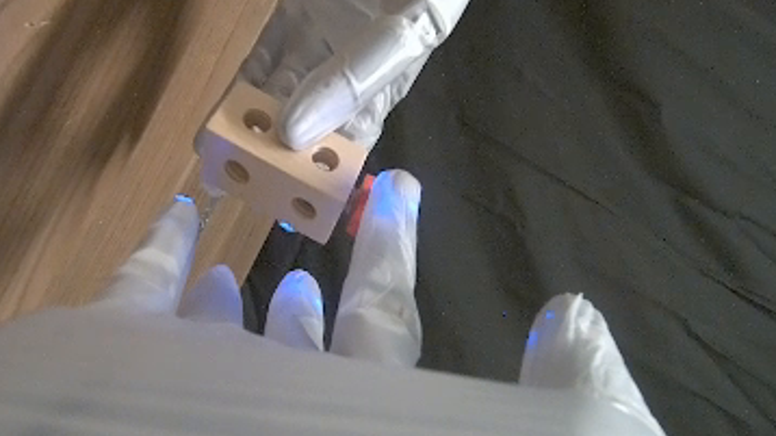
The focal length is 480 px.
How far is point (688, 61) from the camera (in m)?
0.75
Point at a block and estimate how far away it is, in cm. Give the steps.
Position in the image: (280, 168)
Edges: (204, 126), (345, 203)
Apparent size = √((345 - 204)² + (203 - 126)²) = 161 px
Physical size ≈ 6.2 cm
Distance = focal length · physical size / apparent size = 480 · 6.2 / 161 = 18.5 cm
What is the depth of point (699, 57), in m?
0.75
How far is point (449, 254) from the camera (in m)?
0.73
